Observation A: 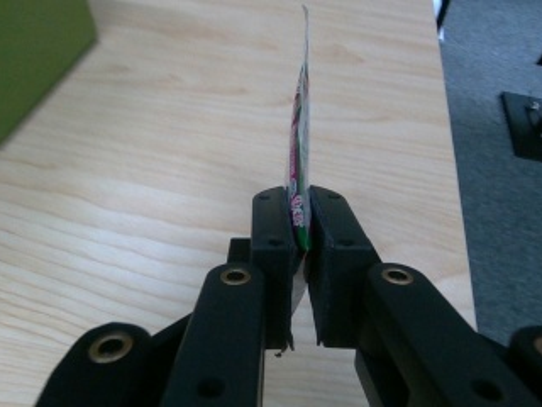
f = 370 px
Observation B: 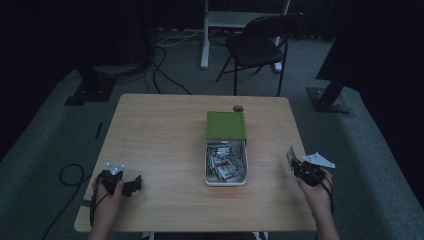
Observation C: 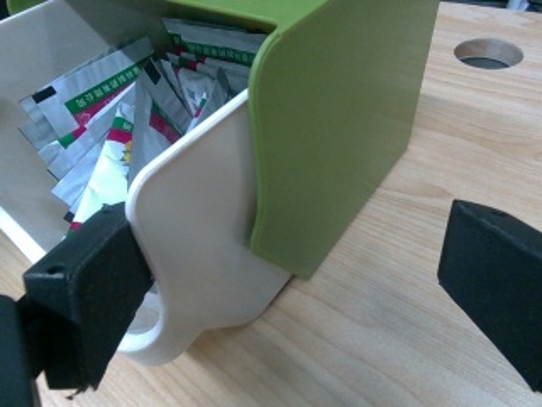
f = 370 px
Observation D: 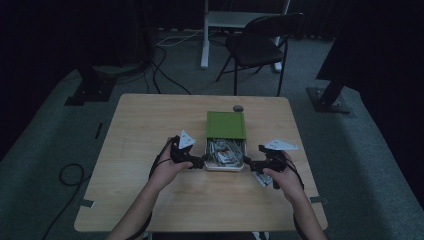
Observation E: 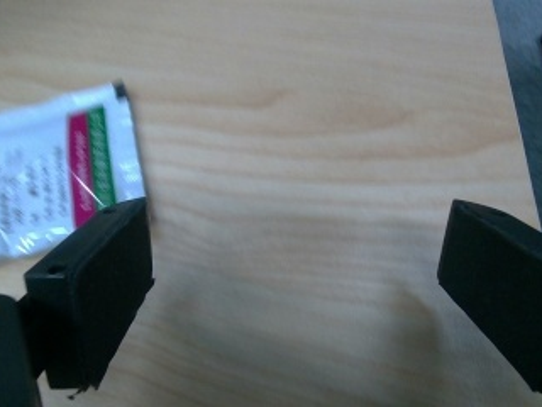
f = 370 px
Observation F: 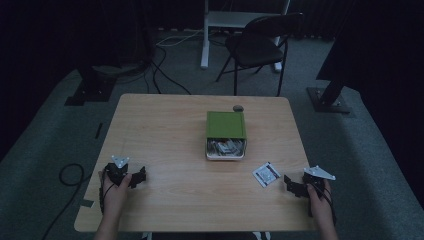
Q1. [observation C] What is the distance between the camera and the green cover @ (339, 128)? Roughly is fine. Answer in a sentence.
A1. It's about 14 cm away.

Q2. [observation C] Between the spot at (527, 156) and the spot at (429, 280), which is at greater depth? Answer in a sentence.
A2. My answer is the spot at (527, 156).

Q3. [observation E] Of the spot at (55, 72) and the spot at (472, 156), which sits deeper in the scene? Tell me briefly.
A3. Farther: the spot at (55, 72)

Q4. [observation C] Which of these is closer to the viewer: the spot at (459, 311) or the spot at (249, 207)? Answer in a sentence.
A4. The spot at (249, 207) is nearer.

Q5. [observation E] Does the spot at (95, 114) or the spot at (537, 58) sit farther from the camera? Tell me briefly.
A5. The spot at (537, 58).

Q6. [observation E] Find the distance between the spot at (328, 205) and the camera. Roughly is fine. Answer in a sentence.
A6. That's 13 cm.

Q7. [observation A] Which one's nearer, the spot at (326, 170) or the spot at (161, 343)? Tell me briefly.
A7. Going with the spot at (161, 343).

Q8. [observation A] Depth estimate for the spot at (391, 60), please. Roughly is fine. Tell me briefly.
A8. Maybe 29 cm.

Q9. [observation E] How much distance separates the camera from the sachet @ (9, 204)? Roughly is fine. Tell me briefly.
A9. Estimated at 12 cm.

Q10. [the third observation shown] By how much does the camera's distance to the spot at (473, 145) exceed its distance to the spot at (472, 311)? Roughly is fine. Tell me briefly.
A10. 15 cm, approximately.

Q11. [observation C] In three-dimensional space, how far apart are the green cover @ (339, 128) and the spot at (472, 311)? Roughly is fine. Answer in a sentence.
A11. They're about 8 cm apart.

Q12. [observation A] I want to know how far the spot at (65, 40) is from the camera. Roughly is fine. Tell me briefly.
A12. About 23 cm.

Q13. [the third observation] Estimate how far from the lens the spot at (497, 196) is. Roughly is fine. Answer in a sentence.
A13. The camera is 21 cm from the spot at (497, 196).

